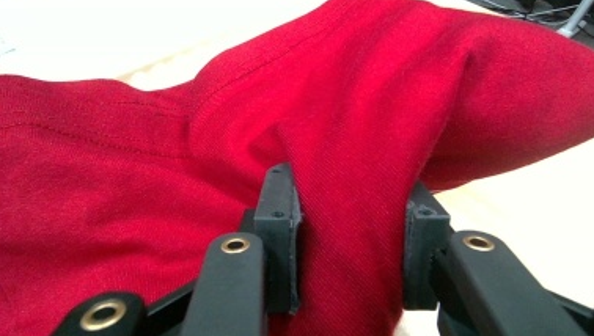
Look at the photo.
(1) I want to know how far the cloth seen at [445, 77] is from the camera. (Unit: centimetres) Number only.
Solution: 8.5
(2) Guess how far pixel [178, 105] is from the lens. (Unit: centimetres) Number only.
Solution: 14.7
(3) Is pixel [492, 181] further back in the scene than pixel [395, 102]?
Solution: Yep.
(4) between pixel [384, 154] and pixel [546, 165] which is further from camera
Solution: pixel [546, 165]
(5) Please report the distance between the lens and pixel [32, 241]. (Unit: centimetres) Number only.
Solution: 9.5
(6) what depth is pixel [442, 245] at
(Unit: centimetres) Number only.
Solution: 7.3
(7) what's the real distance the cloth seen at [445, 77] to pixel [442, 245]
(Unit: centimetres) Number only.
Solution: 4.2
